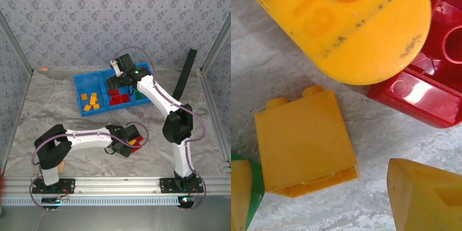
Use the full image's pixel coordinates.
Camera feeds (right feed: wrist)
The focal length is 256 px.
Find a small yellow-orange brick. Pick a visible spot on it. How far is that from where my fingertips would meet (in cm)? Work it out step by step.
Where the fingertips would meet: pixel (318, 174), depth ≈ 9.3 cm
Small yellow-orange brick: pixel (306, 146), depth ≈ 8.7 cm
Ahead = object depth - fingertip depth = 8.7 - 9.3 = -0.6 cm
Right of the fingertips ≈ -0.4 cm
Down from the fingertips ≈ -1.2 cm
Total distance = √(ahead² + right² + down²) = √((-0.6)² + (-0.4)² + (-1.2)²) = 1.4 cm
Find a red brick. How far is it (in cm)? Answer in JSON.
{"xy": [454, 46], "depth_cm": 8.8}
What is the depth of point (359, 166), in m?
0.12
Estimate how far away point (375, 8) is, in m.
0.07
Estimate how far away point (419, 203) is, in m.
0.07
